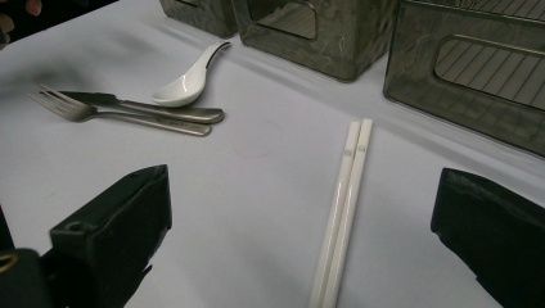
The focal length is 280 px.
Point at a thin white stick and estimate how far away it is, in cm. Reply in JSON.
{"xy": [339, 195], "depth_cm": 17.0}
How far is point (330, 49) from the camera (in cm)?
22.7
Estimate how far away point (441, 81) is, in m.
0.181
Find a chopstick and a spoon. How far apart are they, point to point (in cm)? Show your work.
Chopstick: pixel (329, 268), depth ≈ 14.6 cm
Spoon: pixel (179, 93), depth ≈ 26.3 cm
Offset in the image plane ≈ 16.7 cm
Depth offset = 26.3 − 14.6 = 11.7 cm
Straight-line distance = √(offset in the image plane² + depth offset²) = √(16.7² + 11.7²) = 20.4 cm
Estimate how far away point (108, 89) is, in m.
0.299
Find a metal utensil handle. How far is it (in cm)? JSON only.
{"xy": [163, 123], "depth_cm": 23.9}
